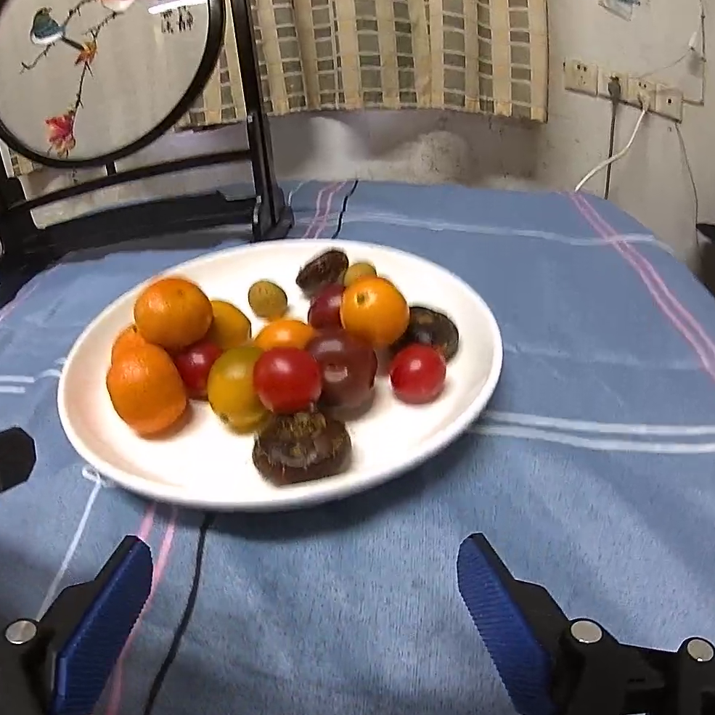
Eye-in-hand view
> Would the red cherry tomato at x=289, y=380 go between two walls 0.01 m apart? Return a boolean.
False
> Can you tell how far the red cherry tomato at x=289, y=380 is from the camera (meters)?
Approximately 0.188 m.
> distance camera the cloth at x=639, y=469
Use meters.
The cloth at x=639, y=469 sits about 0.180 m away.
> What distance is the white plate from the camera at (meters)?
Depth: 0.211 m.
